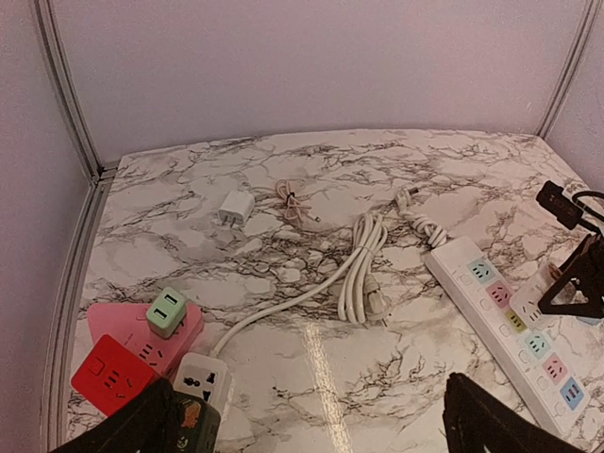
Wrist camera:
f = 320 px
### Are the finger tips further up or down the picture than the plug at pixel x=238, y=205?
down

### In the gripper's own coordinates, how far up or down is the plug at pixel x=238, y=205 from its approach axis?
63 millimeters down

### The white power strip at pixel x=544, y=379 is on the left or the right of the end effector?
right

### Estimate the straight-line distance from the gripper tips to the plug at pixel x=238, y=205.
379 millimeters

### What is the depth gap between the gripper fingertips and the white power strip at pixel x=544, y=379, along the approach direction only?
119 millimeters

